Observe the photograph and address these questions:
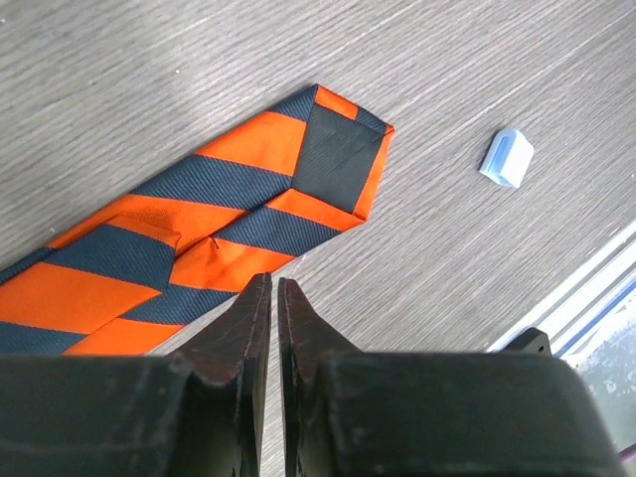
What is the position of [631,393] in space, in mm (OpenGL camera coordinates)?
(305, -151, -445)

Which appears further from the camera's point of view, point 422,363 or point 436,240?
point 436,240

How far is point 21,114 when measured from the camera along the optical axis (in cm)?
13.7

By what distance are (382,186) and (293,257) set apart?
6.0 centimetres

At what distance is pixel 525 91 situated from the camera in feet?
0.838

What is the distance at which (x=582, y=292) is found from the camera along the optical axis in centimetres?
35.1

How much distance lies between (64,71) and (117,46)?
0.020 meters

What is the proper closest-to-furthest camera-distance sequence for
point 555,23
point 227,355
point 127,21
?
point 227,355 → point 127,21 → point 555,23

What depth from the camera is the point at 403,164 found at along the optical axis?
0.741ft

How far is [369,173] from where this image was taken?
0.211 meters

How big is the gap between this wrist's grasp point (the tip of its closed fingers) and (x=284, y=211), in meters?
0.050

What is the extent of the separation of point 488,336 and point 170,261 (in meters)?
0.231

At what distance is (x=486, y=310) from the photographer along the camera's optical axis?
296mm

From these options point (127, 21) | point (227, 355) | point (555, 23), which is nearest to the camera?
point (227, 355)

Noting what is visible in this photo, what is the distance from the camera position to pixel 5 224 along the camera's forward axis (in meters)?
0.143

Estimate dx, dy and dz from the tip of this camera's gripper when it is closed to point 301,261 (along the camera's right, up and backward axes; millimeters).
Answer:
(8, 6, -62)

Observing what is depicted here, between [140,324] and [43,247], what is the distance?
0.156 feet

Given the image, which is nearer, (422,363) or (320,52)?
(422,363)

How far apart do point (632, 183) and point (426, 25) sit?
234 millimetres

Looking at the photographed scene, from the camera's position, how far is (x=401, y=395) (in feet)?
0.108

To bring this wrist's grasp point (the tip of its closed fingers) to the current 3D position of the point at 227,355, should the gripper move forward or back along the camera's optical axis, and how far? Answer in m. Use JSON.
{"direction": "back", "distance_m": 0.068}

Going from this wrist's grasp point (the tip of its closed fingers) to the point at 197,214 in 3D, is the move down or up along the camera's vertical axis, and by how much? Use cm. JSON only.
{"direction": "up", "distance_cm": 2.7}

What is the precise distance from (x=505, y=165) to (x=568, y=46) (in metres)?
0.086

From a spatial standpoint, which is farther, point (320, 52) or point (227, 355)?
point (320, 52)

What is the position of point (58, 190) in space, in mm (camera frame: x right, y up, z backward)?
(-95, 18, -149)

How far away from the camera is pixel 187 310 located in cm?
18.0

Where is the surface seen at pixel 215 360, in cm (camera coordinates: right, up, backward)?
(-1.9, -2.3, -7.8)
